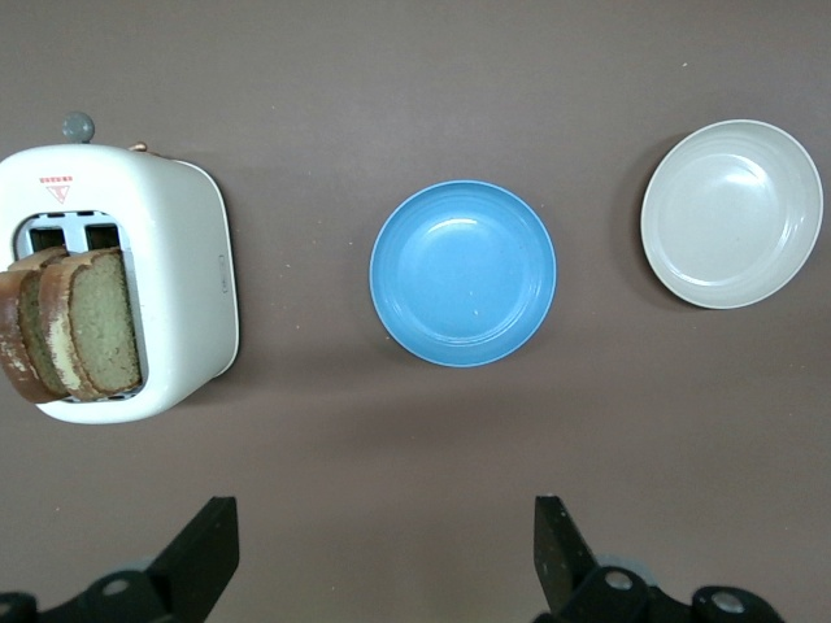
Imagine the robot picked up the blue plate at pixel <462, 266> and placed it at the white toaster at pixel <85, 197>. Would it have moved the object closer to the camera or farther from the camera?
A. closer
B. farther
A
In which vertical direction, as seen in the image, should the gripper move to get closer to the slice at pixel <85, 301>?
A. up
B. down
A
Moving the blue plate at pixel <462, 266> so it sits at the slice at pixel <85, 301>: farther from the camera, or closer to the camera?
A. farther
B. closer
B
